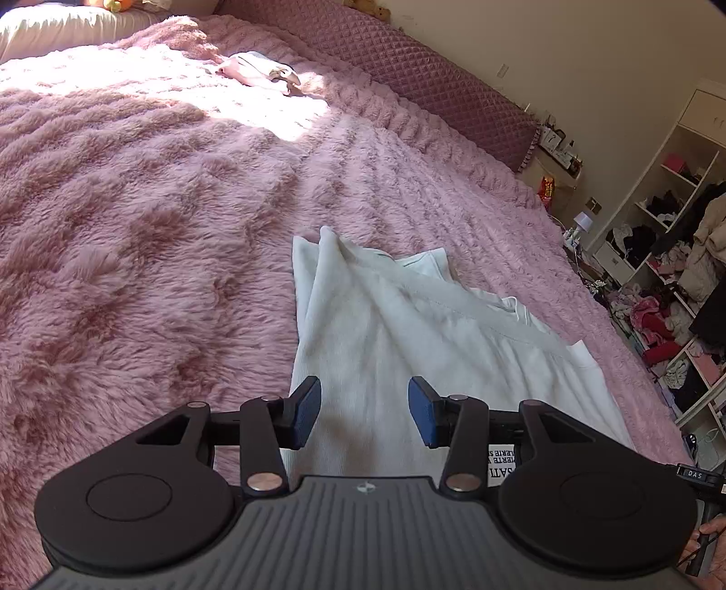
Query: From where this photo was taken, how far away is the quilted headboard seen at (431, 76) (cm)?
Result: The quilted headboard seen at (431, 76) sits about 152.6 cm away.
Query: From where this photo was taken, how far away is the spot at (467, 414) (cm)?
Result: The spot at (467, 414) sits about 9.3 cm away.
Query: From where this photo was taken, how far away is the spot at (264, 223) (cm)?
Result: The spot at (264, 223) sits about 30.1 cm away.
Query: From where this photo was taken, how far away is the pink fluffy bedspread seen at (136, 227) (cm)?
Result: The pink fluffy bedspread seen at (136, 227) sits about 20.4 cm away.
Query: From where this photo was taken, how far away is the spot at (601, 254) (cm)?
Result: The spot at (601, 254) sits about 237.7 cm away.
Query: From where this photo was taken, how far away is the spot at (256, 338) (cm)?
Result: The spot at (256, 338) sits about 20.8 cm away.
